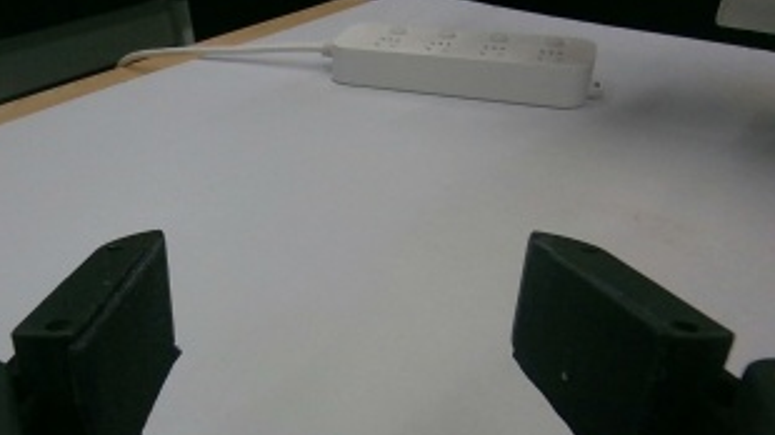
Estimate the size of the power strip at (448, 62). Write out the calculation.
True size ≈ 20.1 cm
Opposite edges: (330, 53), (592, 74)
Size in the image = √((592 − 330)² + (74 − 53)²) = 263 px
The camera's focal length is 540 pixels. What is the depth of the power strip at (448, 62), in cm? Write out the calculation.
Distance = focal length × true size / size in the image = 540 × 20.1 / 263 = 41.3 cm
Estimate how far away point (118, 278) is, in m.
0.09
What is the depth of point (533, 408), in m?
0.21
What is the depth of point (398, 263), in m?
0.28
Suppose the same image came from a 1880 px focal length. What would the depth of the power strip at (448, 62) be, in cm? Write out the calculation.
Distance = focal length × true size / size in the image = 1880 × 20.1 / 263 = 143.7 cm
